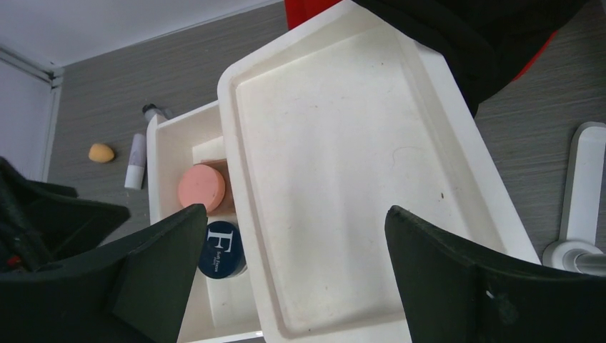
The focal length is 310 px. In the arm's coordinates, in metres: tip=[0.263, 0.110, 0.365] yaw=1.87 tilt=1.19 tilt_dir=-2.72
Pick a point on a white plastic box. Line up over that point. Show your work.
White plastic box: at (354, 141)
Spot straight below the gripper: (337, 235)
Error right in the image ≈ 0.019 m
Error up in the image ≈ 0.079 m
Image right, in the arm's axes = (cos(yaw), sin(yaw)) = (cos(1.87), sin(1.87)) = (-0.295, 0.956)
Image up, in the arm's axes = (-sin(yaw), cos(yaw)) = (-0.956, -0.295)
Move = error right × image right + error up × image up = 0.019 × (-0.295, 0.956) + 0.079 × (-0.956, -0.295) = (-0.081, -0.005) m
Target = tip + move = (0.263, 0.110) + (-0.081, -0.005) = (0.182, 0.105) m
Distance to move = √((-0.081)² + (-0.005)²) = 0.081 m
Lined up before moving (within 0.02 m)? 0.081 ≥ 0.02, so no
